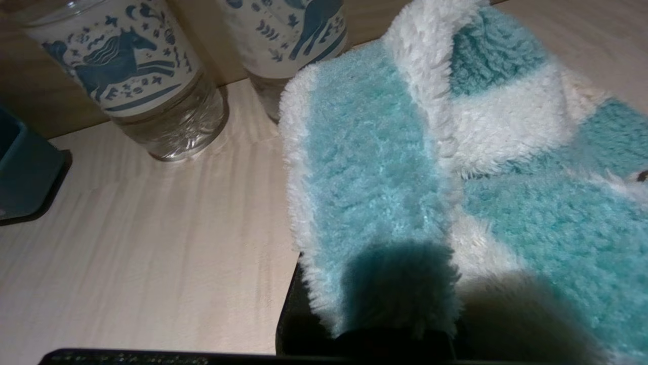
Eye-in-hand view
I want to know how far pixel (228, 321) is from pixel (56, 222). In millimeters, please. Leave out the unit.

146

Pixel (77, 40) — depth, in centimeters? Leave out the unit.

14.5

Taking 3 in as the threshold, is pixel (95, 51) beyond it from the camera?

yes

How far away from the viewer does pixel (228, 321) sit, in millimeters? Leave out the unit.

147

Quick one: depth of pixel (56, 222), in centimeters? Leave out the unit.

20.8

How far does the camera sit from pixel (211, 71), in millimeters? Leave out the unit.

232

